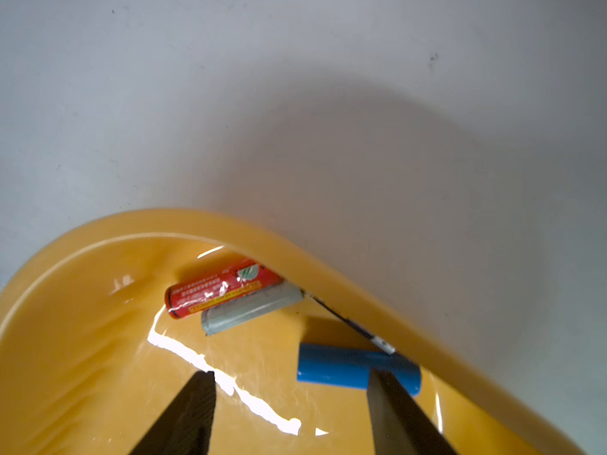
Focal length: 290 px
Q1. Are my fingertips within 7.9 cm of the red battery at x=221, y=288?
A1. Yes.

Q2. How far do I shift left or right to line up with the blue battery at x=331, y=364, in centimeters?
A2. right by 1.7

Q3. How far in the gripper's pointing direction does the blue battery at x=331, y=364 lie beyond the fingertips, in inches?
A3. 0.7

